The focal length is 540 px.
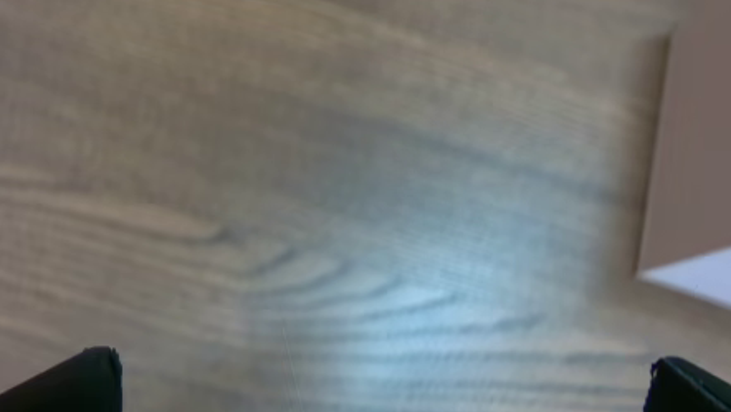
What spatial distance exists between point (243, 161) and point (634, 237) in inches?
9.45

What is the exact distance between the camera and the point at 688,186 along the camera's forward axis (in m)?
0.289

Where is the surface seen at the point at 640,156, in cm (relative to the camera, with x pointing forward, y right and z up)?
(33.9, 17.9, 3.2)

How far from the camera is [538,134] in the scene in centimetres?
33.7

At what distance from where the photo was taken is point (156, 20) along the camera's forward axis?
336 mm

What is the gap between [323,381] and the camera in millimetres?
285

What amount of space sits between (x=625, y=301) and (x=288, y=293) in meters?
0.195

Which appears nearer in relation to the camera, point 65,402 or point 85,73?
point 65,402

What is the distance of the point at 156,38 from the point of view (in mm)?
332

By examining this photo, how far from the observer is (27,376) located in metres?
0.274

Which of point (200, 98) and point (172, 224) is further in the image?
point (200, 98)

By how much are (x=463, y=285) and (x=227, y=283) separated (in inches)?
5.14

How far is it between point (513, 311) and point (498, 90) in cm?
14.1

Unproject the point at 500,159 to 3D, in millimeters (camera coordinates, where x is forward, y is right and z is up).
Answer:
(330, 84, 29)

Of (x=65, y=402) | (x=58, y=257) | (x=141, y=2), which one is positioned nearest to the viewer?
(x=65, y=402)

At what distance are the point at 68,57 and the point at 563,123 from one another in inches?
12.13

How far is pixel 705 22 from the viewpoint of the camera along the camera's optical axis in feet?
1.066

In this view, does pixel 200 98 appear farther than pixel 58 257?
Yes

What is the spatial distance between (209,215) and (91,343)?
86mm

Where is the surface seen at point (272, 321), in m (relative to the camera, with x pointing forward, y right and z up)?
(0.291, -0.049, -0.061)

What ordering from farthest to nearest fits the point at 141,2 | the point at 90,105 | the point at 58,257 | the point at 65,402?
1. the point at 141,2
2. the point at 90,105
3. the point at 58,257
4. the point at 65,402

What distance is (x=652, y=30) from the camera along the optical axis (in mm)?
369

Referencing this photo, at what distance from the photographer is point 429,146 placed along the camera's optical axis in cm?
32.8
